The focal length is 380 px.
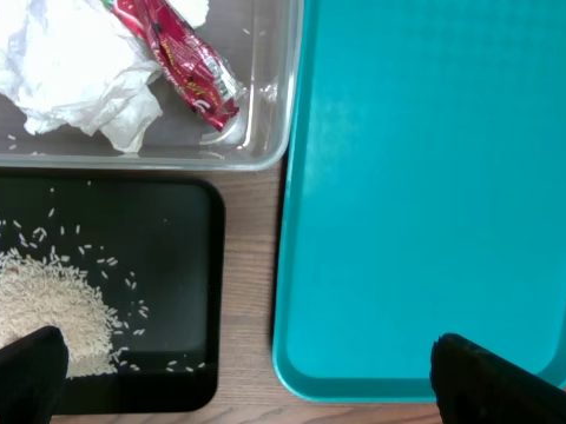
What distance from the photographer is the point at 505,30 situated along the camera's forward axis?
333mm

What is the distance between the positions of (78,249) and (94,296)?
0.137 ft

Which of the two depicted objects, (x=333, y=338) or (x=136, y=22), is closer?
(x=136, y=22)

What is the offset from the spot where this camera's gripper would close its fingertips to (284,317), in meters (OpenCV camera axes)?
(0.010, 0.058, 0.241)

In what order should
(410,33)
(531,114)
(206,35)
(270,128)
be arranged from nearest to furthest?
(270,128) < (206,35) < (410,33) < (531,114)

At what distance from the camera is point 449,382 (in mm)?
91

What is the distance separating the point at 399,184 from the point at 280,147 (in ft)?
0.532

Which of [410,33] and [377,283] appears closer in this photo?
[410,33]

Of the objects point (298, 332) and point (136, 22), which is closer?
point (136, 22)

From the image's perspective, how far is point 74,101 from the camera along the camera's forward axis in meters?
0.232

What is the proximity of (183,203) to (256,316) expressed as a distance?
0.389 feet

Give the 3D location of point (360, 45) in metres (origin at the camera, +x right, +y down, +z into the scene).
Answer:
(0.061, -0.134, 0.312)

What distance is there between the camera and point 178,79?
9.73 inches

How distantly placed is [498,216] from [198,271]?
10.72 inches

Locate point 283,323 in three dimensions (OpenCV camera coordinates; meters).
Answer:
(0.000, 0.097, 0.335)

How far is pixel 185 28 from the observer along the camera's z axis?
0.261 metres

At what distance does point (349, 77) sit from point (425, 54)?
0.066 m

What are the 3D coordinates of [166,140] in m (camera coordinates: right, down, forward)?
(-0.091, -0.056, 0.293)

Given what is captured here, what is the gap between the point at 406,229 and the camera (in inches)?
13.63

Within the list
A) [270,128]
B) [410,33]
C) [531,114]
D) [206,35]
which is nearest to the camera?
[270,128]

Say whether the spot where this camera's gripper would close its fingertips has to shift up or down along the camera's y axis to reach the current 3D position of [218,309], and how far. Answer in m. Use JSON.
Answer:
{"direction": "down", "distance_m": 0.049}

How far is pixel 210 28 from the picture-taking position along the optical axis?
0.285m

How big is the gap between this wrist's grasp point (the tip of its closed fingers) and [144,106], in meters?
0.198

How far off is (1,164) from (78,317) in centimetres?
14.1

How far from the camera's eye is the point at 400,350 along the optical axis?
1.201 ft

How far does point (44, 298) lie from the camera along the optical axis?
296 millimetres

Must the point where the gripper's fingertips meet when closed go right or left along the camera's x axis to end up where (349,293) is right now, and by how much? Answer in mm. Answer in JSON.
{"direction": "right", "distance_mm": 67}
